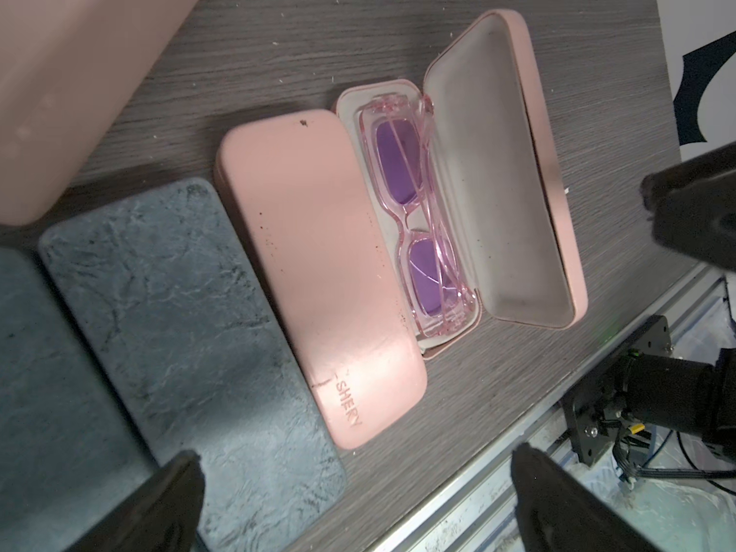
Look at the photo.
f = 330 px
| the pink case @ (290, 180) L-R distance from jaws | 3cm to the left |
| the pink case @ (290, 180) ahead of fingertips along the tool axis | 10cm |
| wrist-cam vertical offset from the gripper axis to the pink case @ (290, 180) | 6cm up |
